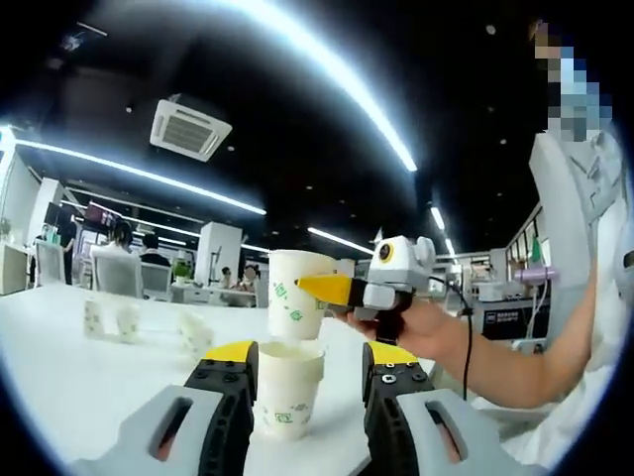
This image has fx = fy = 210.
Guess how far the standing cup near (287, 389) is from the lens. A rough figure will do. 156 millimeters
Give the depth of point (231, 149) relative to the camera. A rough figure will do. 2497 millimeters
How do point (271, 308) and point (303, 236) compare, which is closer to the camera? Point (271, 308)
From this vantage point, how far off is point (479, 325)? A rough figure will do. 2056 millimeters
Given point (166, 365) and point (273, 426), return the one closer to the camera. Point (273, 426)
